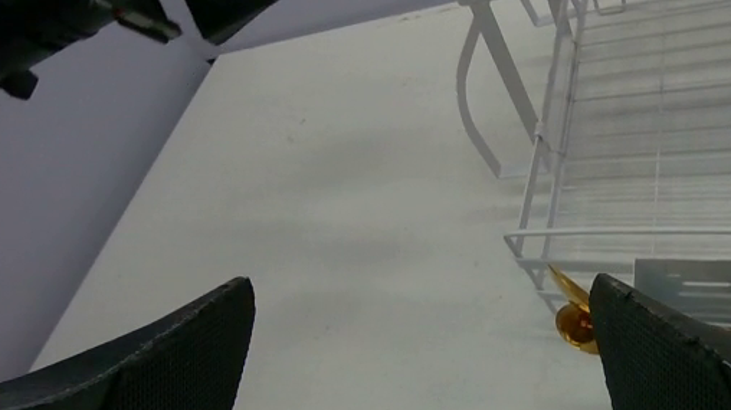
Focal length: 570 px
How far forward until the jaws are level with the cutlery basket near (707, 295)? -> 10.7cm
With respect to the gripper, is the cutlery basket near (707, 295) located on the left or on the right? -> right
